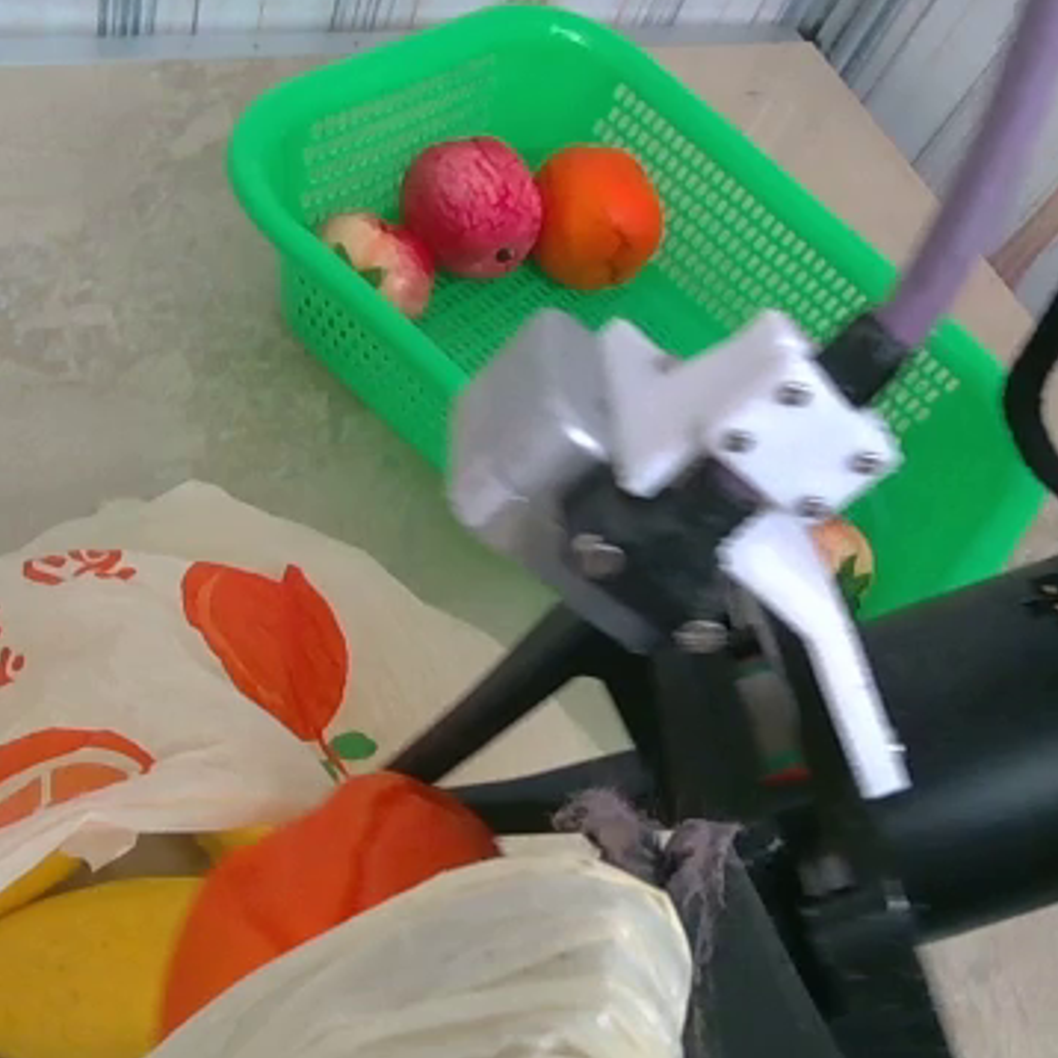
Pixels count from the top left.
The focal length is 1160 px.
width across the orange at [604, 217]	6 centimetres.
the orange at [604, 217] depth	59 centimetres.
